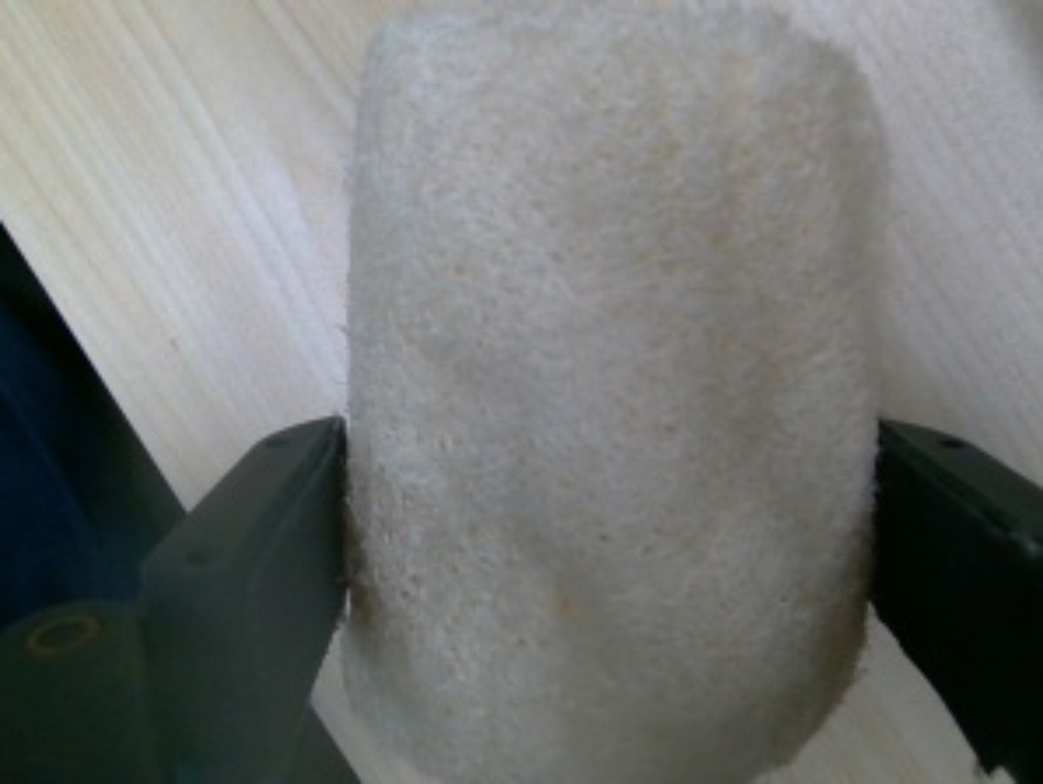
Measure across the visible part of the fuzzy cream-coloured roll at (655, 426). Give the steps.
Physical span ≈ 5.6 cm
Endpoints: (346, 408), (874, 439)
Apparent span = sqrt((874 - 346)^2 + (439 - 408)^2) = 529 px
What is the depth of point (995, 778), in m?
0.122
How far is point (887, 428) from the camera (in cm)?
10.9
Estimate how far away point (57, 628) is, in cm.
6.4
